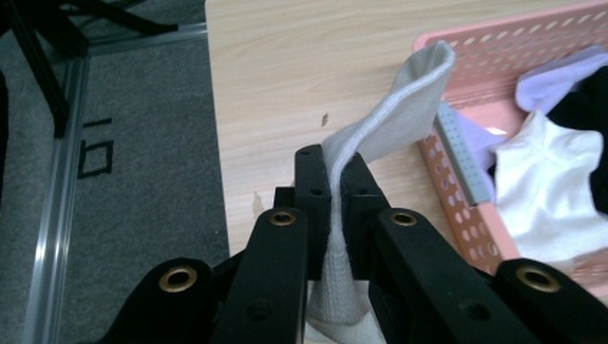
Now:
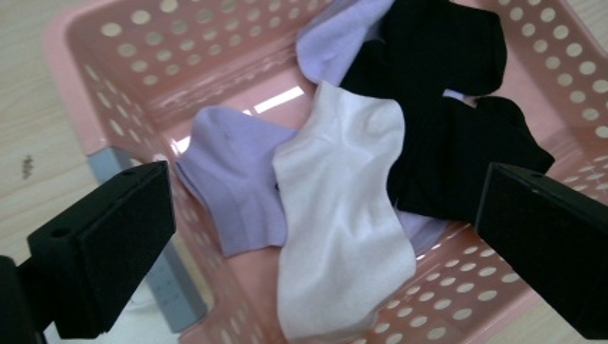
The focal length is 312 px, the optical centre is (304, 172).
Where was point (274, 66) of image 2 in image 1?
[493, 96]
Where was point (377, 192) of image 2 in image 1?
[580, 184]
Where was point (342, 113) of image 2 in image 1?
[546, 133]
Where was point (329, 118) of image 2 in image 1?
[538, 133]
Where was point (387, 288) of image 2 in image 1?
[588, 247]
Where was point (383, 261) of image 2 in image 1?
[584, 229]
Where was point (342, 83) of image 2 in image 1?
[547, 115]
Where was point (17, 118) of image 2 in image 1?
[324, 91]
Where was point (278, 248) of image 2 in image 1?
hidden
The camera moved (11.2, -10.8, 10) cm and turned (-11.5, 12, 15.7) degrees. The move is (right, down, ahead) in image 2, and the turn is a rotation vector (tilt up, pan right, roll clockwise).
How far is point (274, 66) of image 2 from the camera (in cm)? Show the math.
Match in image 1: (493, 96)
Lens distortion: small
Without the rotation = (493, 96) rotated by (11.5, -12, -15.7) degrees = (390, -4)
Parallax in x = 390 - 274 = 116 px
Pixels from centre = 390 - 304 = 86 px
Depth = (focal length × move right - pixels from centre × move ahead) / parallax = (312 × 11.2 - 86 × 10) / 116 = (3494.4 - 860) / 116 = 2634.4 / 116 = 22.7 cm
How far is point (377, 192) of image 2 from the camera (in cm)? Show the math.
Match in image 1: (580, 184)
Lens distortion: small
Without the rotation = (580, 184) rotated by (11.5, -12, -15.7) degrees = (474, 65)
Parallax in y = 65 - 192 = -127 px
Pixels from centre = 65 - 172 = -107 px
Depth = (focal length × move down - pixels from centre × move ahead) / parallax = (312 × (-10.8) - (-107) × 10) / (-127) = (-3369.6 - (-1070)) / (-127) = -2299.6 / (-127) = 18.1 cm
